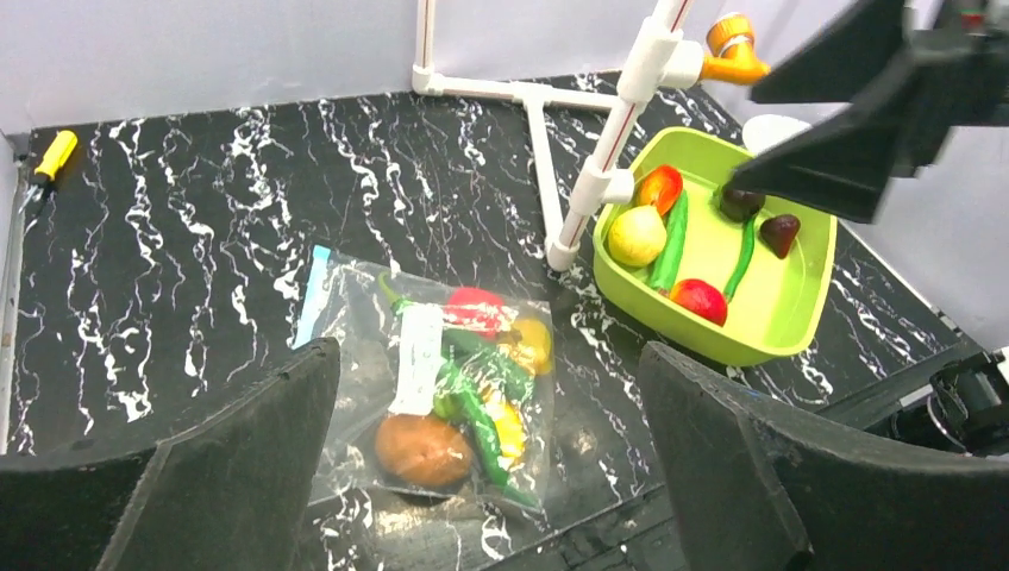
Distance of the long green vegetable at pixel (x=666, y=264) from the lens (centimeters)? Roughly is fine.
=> Roughly 67cm.
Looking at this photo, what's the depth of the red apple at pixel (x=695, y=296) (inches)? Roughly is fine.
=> Roughly 23in.
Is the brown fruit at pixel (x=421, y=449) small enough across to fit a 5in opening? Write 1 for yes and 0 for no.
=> 1
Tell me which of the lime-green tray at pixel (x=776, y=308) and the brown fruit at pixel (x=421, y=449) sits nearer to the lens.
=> The brown fruit.
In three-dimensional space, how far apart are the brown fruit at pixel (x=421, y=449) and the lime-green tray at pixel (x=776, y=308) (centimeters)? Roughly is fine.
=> Roughly 52cm.
